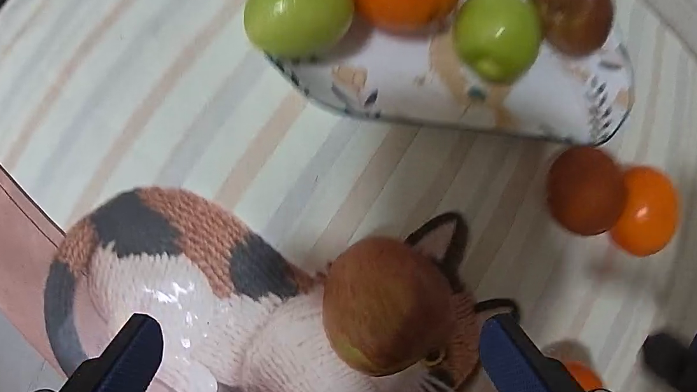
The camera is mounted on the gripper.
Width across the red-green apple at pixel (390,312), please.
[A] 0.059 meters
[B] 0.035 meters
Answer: A
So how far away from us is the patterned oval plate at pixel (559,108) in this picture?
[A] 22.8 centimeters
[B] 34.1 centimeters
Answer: A
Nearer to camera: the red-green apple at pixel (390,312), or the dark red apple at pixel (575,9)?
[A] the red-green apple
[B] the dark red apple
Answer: A
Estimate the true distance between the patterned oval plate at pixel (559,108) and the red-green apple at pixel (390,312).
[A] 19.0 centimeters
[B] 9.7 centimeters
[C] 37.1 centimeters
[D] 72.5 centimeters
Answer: A
